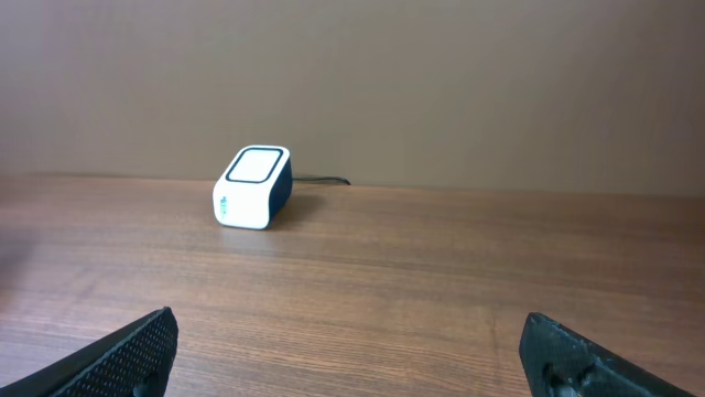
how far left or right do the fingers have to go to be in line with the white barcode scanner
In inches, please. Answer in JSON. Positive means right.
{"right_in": -5.4}
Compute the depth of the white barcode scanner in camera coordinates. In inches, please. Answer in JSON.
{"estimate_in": 19.7}
